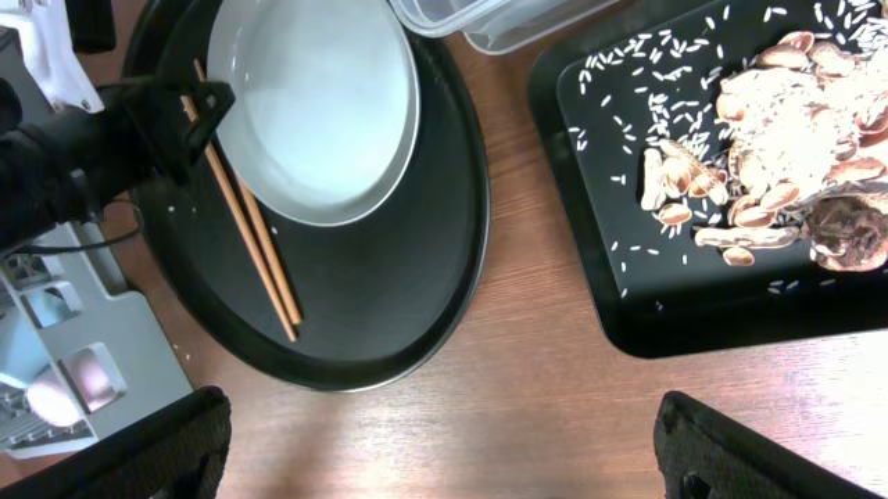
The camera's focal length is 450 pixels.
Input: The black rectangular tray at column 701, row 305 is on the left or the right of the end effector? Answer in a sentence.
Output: That's right.
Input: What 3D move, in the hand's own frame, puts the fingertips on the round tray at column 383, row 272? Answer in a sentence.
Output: Shift 1.9in left, 3.8in down and 9.9in forward.
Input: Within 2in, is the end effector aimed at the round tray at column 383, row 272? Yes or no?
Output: no
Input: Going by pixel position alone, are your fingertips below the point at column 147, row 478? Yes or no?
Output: No.
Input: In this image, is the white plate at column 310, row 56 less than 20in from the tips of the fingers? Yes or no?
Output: yes
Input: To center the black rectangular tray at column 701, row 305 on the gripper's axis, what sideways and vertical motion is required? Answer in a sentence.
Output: You'd move 6.3in right and 3.0in down.
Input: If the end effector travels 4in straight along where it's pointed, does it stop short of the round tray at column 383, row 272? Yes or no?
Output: yes
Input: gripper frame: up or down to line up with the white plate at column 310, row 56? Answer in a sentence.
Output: Move the gripper up.
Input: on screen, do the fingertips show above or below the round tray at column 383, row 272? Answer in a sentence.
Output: The fingertips appear below the round tray at column 383, row 272 in the picture.
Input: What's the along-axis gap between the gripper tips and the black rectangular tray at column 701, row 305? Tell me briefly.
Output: 6.6in forward.
